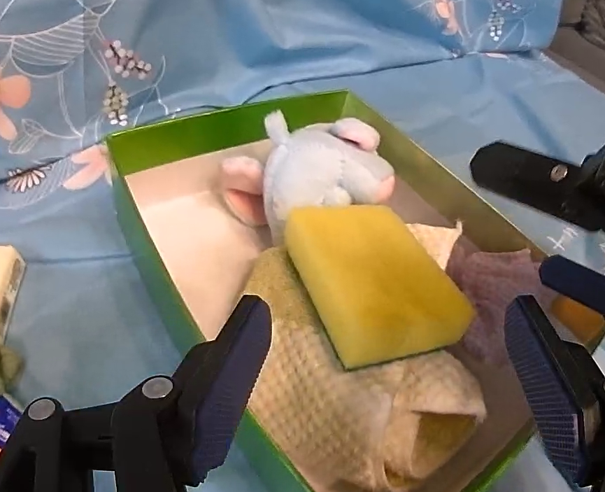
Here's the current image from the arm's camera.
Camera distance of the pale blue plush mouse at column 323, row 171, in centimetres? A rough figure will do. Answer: roughly 25 cm
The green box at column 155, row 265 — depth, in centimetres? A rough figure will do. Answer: roughly 20 cm
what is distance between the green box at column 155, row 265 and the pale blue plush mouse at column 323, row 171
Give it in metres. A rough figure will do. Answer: roughly 0.11 m
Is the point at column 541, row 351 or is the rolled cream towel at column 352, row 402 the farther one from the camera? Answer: the rolled cream towel at column 352, row 402
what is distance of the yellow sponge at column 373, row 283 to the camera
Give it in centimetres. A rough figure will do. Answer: roughly 19 cm
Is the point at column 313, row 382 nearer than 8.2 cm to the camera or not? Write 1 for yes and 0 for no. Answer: 0
